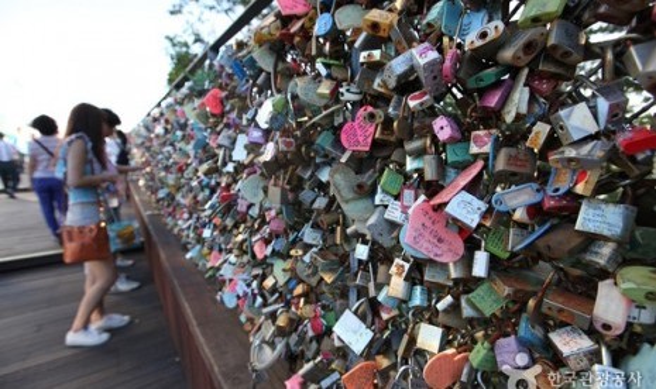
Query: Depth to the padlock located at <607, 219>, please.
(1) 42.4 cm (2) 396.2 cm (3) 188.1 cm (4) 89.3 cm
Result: (1)
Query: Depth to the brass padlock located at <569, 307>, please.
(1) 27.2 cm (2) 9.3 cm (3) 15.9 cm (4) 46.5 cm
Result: (4)
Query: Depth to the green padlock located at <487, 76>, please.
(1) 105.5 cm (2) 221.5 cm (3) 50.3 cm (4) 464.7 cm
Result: (3)
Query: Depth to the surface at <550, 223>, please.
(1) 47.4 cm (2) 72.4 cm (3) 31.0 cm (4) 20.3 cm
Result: (1)
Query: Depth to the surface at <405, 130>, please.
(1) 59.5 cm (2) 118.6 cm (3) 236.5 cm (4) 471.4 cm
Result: (1)
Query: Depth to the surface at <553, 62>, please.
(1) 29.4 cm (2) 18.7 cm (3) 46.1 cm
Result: (3)
